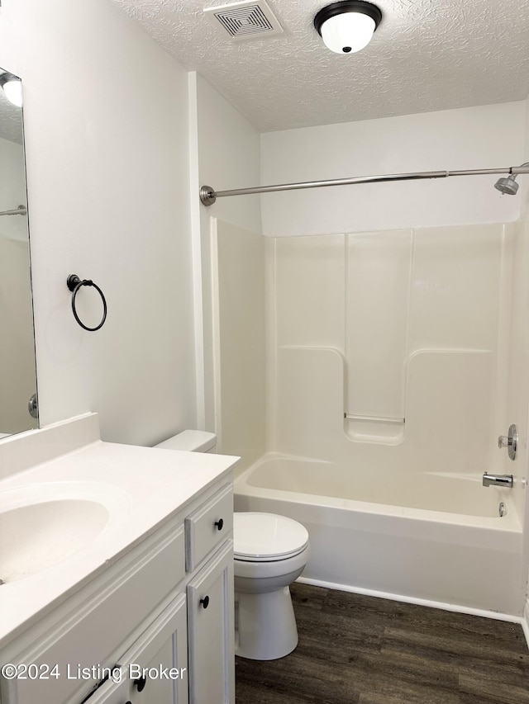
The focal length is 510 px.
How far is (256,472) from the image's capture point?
9.70 ft

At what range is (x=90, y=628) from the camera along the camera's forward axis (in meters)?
0.91

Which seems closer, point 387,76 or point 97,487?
point 97,487

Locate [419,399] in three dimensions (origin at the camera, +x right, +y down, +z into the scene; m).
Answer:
(0.89, 0.27, 2.93)

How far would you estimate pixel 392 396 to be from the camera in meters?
3.00

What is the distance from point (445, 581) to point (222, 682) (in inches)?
47.5

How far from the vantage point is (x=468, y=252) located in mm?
2797

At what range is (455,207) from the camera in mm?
2809

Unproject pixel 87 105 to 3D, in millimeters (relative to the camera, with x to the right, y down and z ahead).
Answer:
(-580, -809, 1672)

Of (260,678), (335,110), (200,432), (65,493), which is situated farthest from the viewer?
(335,110)

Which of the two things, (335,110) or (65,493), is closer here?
(65,493)

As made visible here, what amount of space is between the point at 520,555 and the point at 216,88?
252cm

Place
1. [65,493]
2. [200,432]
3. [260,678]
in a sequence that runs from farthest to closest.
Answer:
[200,432]
[260,678]
[65,493]

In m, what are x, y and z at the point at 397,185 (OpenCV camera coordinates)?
(0.76, -0.95, 2.90)

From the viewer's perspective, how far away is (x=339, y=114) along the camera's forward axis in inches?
111

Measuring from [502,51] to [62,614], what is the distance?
2.42m

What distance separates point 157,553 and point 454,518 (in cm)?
159

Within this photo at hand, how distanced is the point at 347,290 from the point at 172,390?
132 cm

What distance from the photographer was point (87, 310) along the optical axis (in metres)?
1.69

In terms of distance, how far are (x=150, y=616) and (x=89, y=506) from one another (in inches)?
11.1

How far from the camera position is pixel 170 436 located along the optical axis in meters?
2.22

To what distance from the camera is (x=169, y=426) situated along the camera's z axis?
7.25 feet

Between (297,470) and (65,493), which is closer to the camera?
(65,493)
